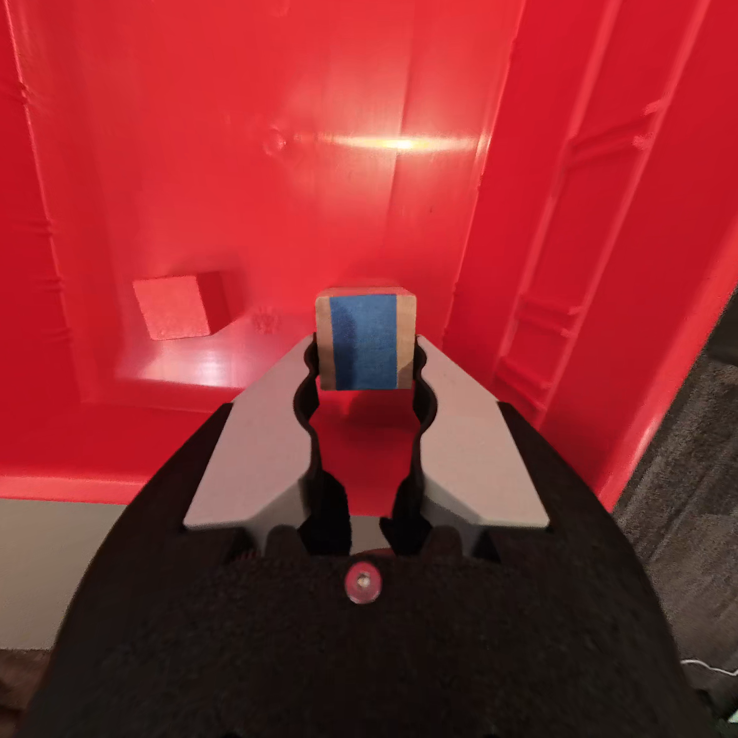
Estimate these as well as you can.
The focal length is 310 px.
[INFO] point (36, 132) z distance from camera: 0.122 meters
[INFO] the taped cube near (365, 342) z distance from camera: 0.122 meters
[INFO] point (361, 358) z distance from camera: 0.124 meters
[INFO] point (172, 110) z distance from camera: 0.123 meters
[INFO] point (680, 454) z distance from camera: 1.034 meters
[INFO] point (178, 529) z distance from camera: 0.061 meters
